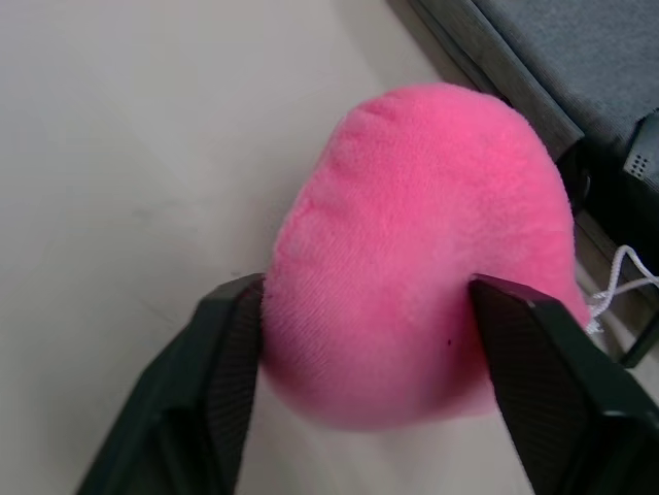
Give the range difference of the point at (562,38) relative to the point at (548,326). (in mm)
It's 87mm farther away.
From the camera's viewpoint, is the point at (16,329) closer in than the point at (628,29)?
Yep.
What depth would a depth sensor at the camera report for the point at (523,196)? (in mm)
The point at (523,196) sits about 95mm away.
